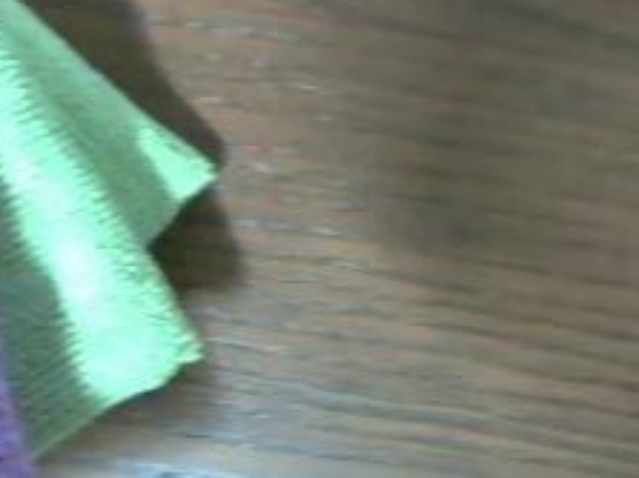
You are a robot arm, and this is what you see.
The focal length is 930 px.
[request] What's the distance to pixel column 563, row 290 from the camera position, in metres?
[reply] 0.21
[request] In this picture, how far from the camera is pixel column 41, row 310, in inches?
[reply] 7
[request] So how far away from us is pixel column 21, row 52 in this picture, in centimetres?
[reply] 18
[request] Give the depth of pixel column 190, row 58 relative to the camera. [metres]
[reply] 0.22
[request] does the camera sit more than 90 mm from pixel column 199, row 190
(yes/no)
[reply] yes
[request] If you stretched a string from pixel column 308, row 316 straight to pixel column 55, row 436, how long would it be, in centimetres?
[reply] 6
